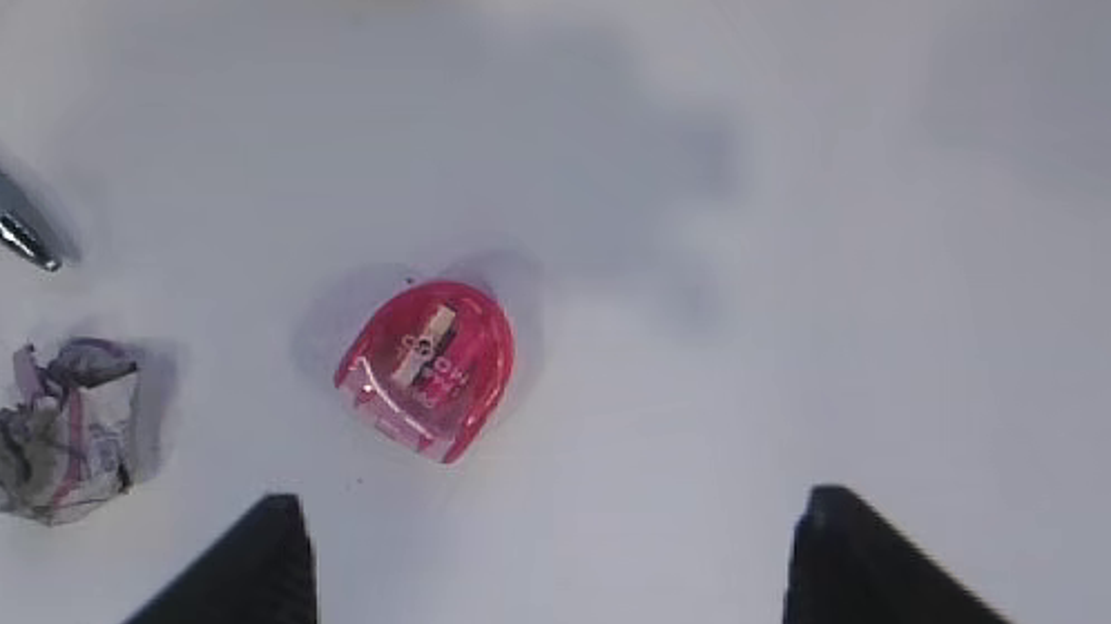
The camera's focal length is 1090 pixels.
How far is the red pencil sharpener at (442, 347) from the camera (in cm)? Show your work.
True span ≈ 4.0 cm
Edges: (385, 434), (479, 293)
Apparent span = √((479 - 385)² + (434 - 293)²) = 169 px
Distance = focal length · true span / apparent span = 1090 · 4.0 / 169 = 25.8 cm
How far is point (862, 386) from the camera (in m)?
0.271
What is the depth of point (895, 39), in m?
0.268
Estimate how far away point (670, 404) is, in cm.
27.2
